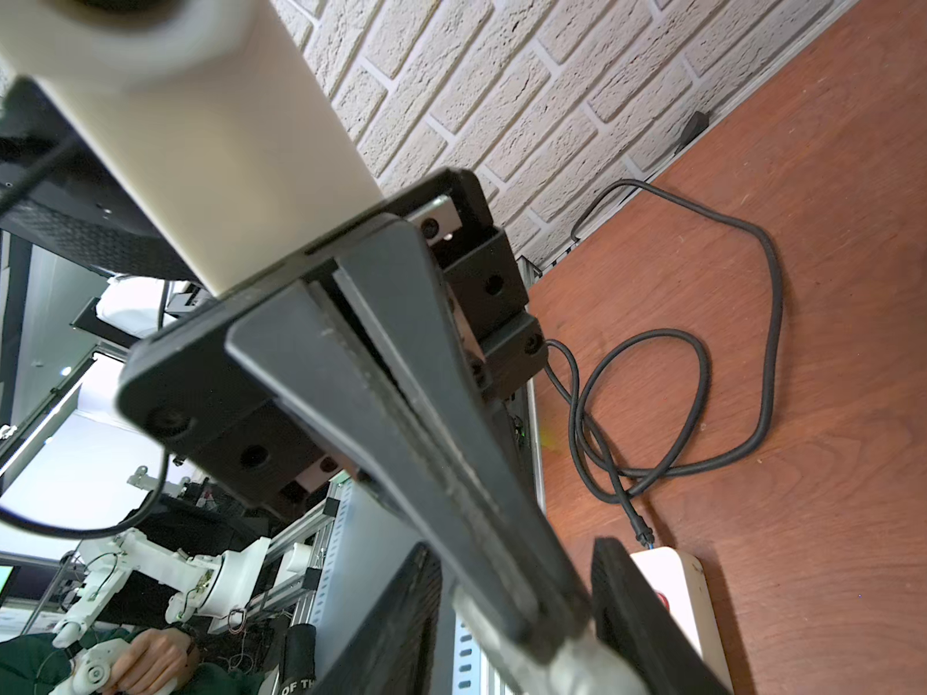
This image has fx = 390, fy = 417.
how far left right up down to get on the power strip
right 9.4 cm / down 14.1 cm

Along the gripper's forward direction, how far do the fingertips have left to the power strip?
approx. 9.8 cm

